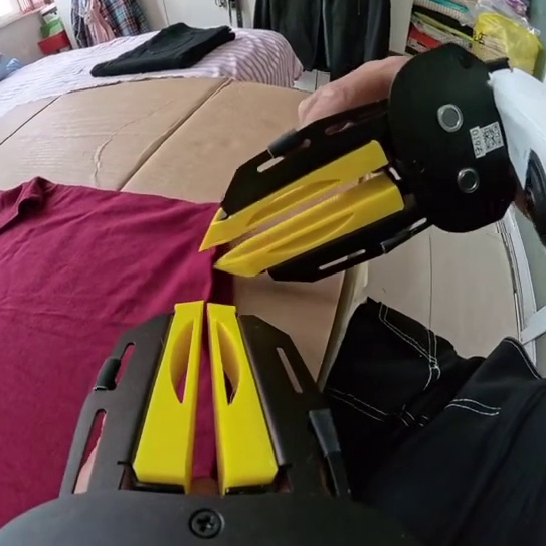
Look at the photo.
How far is it from point x=256, y=53 over to point x=25, y=408 (centimetres)? Reply in plain English.
The estimated distance from point x=25, y=408 to point x=256, y=53 is 150.9 cm.

Relative to point x=25, y=408, how far back does point x=227, y=138 sit (centimetres)? Reply in plain English.
The depth of point x=227, y=138 exceeds that of point x=25, y=408 by 32.0 cm.

depth of point x=163, y=153
(Unit: centimetres) Reply in plain English.
From the viewpoint of this photo, point x=163, y=153 is 50.8 cm away.

When you look at this photo, can you tell me which of the two, point x=47, y=106 or point x=290, y=124, is positioned farther away from the camera that took it? Reply in plain English.
In terms of distance to the camera, between point x=47, y=106 and point x=290, y=124 the larger belongs to point x=47, y=106.

depth check: point x=145, y=195 beyond point x=256, y=53? Answer yes or no.
no

I want to know how far point x=290, y=124 is from point x=227, y=138. (Unit: centimetres) Reply in plain English.
In the real scene, point x=290, y=124 and point x=227, y=138 are separated by 14.6 cm, point to point.

